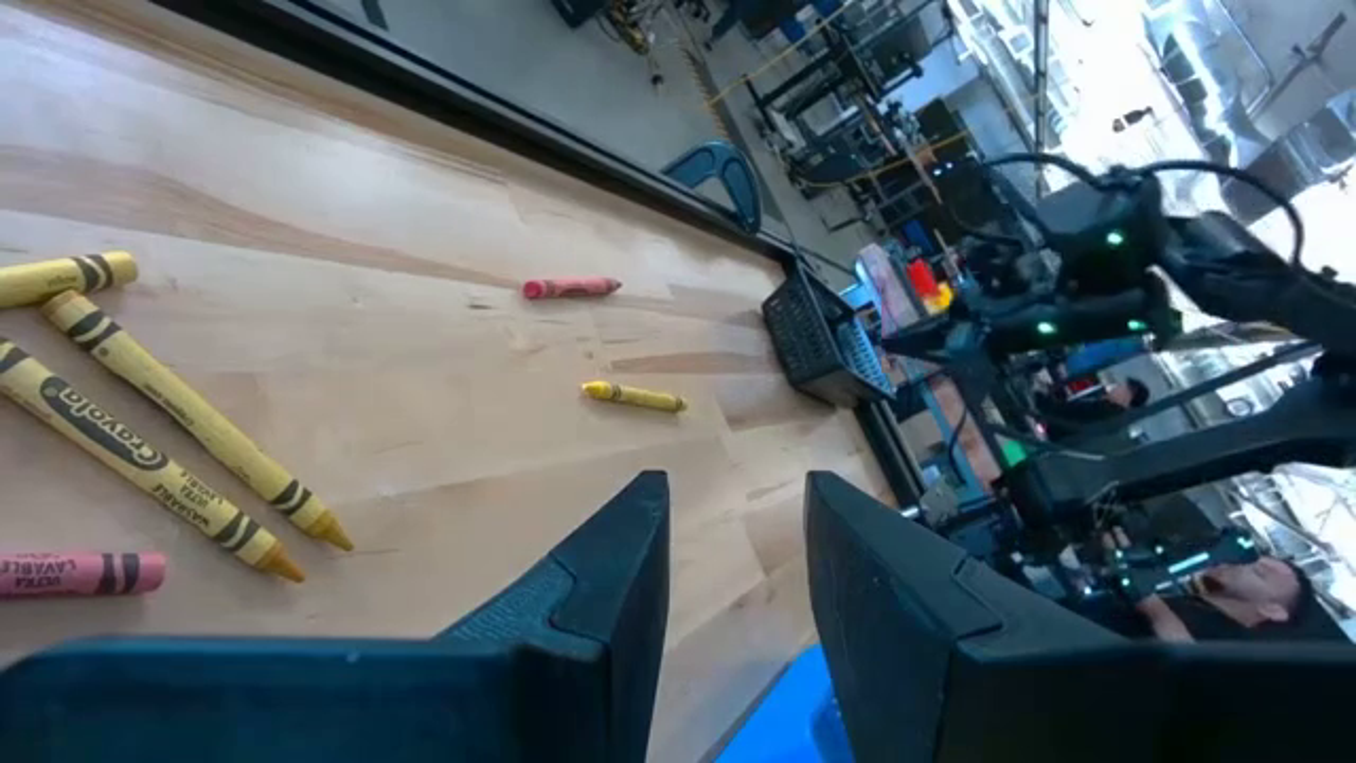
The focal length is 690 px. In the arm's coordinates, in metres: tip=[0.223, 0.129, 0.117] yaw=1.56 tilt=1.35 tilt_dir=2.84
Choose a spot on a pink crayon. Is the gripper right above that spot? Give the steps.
Pink crayon: at (34, 573)
Going straight down, the gripper lands at: (278, 734)
Error right in the image ~ -0.062 m
Error up in the image ~ 0.008 m
Image right, in the arm's axes = (cos(yaw), sin(yaw)) = (cos(1.56), sin(1.56)) = (0.011, 1.000)
Image up, in the arm's axes = (-sin(yaw), cos(yaw)) = (-1.000, 0.011)
Move = error right * image right + error up * image up = -0.062 * (0.011, 1.000) + 0.008 * (-1.000, 0.011) = (-0.009, -0.062) m
Target = tip + move = (0.223, 0.129) + (-0.009, -0.062) = (0.214, 0.067) m
Length of the move = sqrt((-0.009)**2 + (-0.062)**2) = 0.063 m
Lined up (within 0.02 m)? 0.063 >= 0.02, so no
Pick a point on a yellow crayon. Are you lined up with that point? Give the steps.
Yellow crayon: at (77, 316)
Going straight down, the gripper lands at: (278, 734)
Error right in the image ~ -0.091 m
Error up in the image ~ 0.065 m
Image right, in the arm's axes = (cos(yaw), sin(yaw)) = (cos(1.56), sin(1.56)) = (0.011, 1.000)
Image up, in the arm's axes = (-sin(yaw), cos(yaw)) = (-1.000, 0.011)
Move = error right * image right + error up * image up = -0.091 * (0.011, 1.000) + 0.065 * (-1.000, 0.011) = (-0.066, -0.090) m
Target = tip + move = (0.223, 0.129) + (-0.066, -0.090) = (0.157, 0.039) m
Length of the move = sqrt((-0.066)**2 + (-0.090)**2) = 0.112 m
Lined up (within 0.02 m)? 0.112 >= 0.02, so no
